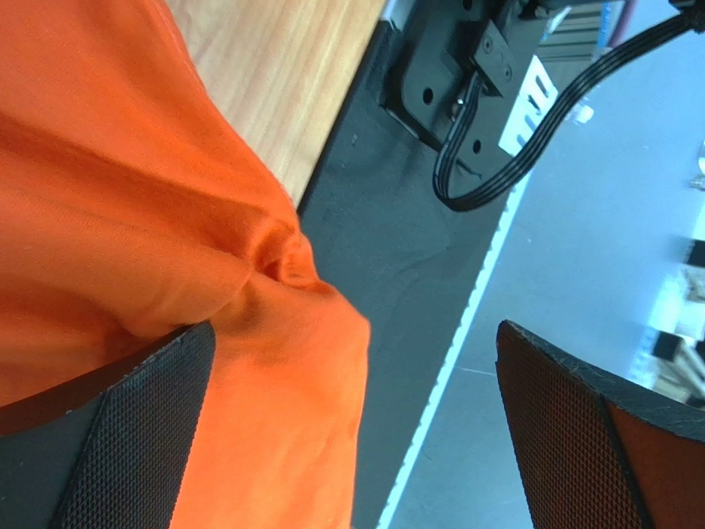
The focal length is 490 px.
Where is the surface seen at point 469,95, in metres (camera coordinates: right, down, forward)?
(0.047, -0.068, 0.198)

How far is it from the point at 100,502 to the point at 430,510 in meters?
0.24

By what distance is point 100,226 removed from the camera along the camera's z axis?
0.398 ft

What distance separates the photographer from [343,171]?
0.582 feet

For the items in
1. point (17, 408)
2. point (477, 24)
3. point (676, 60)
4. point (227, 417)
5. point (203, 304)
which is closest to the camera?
point (17, 408)

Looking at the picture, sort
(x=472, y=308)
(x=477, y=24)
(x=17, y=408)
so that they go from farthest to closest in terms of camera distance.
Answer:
(x=472, y=308) → (x=477, y=24) → (x=17, y=408)

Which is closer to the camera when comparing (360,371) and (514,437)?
(514,437)

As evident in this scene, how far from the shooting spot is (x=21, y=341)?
11.9cm

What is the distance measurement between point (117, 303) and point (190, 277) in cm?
2.0

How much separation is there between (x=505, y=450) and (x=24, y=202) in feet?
1.04

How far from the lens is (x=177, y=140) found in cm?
13.2

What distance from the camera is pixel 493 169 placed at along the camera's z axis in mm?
228

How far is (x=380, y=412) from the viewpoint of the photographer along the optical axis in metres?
0.22

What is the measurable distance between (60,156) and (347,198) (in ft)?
0.31

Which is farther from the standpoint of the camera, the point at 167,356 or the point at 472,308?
the point at 472,308

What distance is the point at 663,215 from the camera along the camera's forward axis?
0.45 meters

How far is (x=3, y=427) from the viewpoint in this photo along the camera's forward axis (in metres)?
0.07

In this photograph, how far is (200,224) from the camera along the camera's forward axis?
14.1 cm

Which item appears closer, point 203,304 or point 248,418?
point 203,304

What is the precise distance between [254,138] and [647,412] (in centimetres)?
12.5

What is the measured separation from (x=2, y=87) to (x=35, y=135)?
0.01 m

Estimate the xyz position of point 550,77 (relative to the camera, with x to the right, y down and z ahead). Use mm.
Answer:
(102, -96, 251)

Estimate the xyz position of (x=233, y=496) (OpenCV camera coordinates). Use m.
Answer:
(-0.044, 0.086, 0.180)
